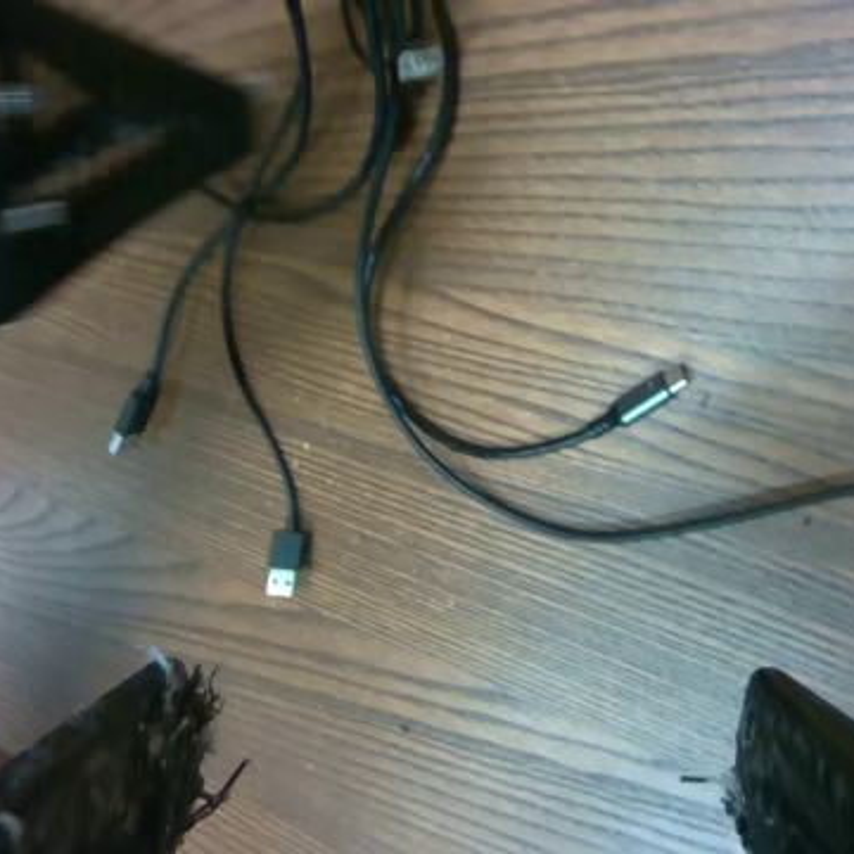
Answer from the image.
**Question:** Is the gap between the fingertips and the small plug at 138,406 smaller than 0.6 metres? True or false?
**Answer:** true

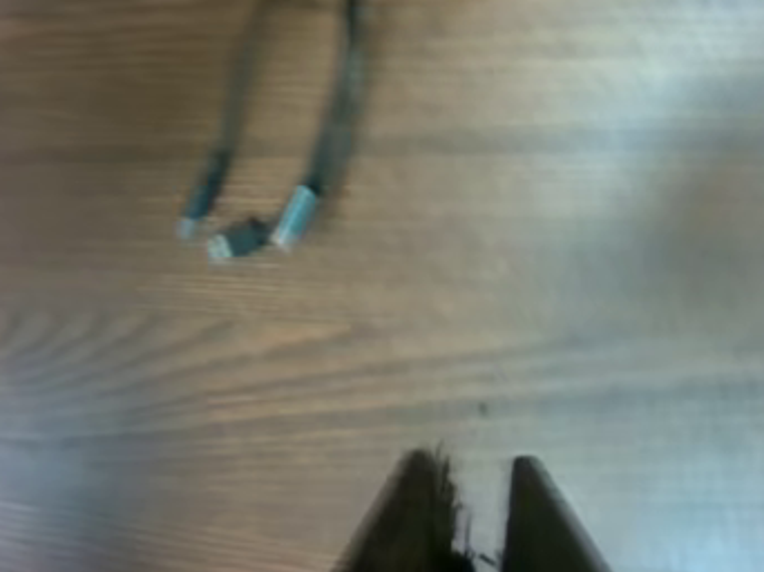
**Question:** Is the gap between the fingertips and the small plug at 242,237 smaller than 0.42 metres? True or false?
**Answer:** true

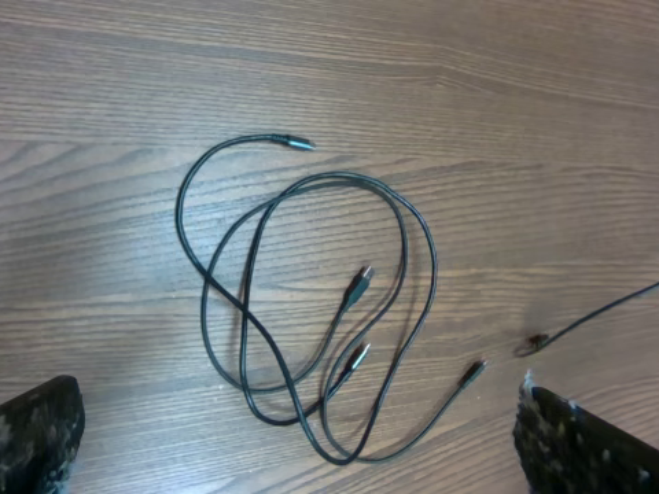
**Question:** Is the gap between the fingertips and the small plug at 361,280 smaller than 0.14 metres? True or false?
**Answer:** false

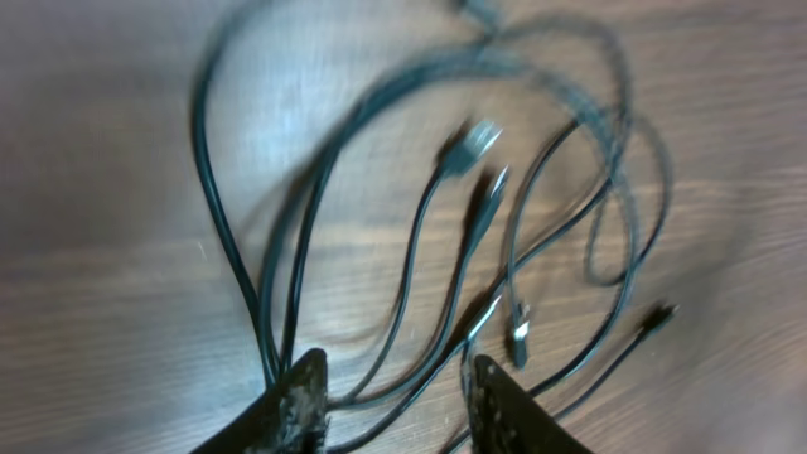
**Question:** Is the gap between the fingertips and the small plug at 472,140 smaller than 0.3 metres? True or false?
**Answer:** true

